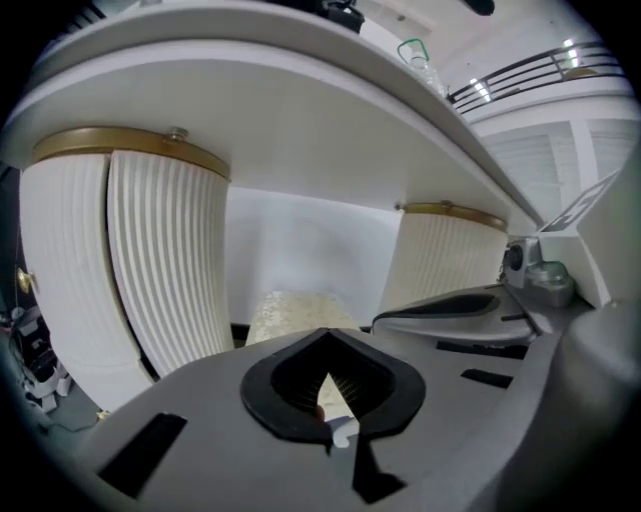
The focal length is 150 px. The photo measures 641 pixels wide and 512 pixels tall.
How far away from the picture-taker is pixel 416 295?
30.5 centimetres

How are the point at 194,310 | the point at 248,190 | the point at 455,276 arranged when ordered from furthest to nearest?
the point at 248,190 → the point at 455,276 → the point at 194,310

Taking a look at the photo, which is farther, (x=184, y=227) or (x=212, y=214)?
(x=212, y=214)

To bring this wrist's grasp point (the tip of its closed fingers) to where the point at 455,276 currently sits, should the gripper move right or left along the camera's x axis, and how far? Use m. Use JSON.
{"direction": "right", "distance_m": 0.247}

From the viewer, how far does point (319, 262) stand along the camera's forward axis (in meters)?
0.665

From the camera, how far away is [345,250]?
673 millimetres

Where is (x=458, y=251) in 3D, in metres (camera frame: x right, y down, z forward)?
(0.250, -0.007, 0.230)

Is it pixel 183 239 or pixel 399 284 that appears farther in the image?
pixel 399 284

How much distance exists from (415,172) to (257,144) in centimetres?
19.3

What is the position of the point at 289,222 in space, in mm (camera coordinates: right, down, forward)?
(-142, -134, 600)

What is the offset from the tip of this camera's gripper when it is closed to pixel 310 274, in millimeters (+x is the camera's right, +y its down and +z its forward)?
(-69, 34, 560)

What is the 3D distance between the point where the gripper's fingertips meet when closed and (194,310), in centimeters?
22.1

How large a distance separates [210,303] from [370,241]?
63.7 centimetres

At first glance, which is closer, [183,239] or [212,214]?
[183,239]

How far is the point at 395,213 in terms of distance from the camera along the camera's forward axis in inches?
26.52

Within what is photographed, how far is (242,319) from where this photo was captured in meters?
0.660

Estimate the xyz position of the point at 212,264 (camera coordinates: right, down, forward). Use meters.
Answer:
(-0.193, 0.016, 0.226)

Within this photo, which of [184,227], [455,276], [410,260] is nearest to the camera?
[184,227]

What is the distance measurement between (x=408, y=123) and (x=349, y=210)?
22.26 inches

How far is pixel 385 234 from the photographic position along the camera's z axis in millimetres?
691

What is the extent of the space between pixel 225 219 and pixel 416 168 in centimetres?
65.1

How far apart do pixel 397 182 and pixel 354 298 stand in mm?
627

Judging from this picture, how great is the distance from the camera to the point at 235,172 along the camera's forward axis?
0.277 meters

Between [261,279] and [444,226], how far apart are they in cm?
65.8

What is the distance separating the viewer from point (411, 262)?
1.046ft

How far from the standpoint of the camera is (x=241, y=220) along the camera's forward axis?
22.12 inches

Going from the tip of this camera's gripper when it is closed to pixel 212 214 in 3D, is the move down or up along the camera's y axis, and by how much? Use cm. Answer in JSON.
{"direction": "up", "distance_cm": 11.9}
